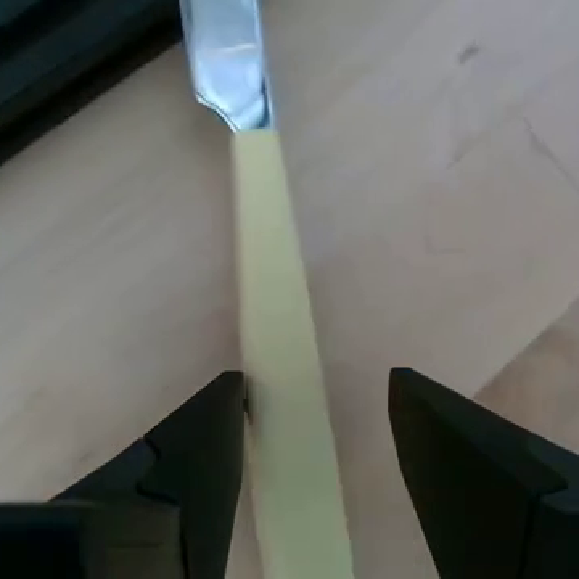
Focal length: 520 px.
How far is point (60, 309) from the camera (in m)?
0.116
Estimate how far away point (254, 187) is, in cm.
11.4
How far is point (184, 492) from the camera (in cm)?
6.2
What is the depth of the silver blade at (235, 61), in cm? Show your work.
True size ≈ 1.7 cm
Edges: (190, 67), (265, 58)
Size in pixels = √((265 - 190)² + (67 - 58)²) = 76 px
Depth = focal length · true size / size in pixels = 520 · 1.7 / 76 = 11.6 cm
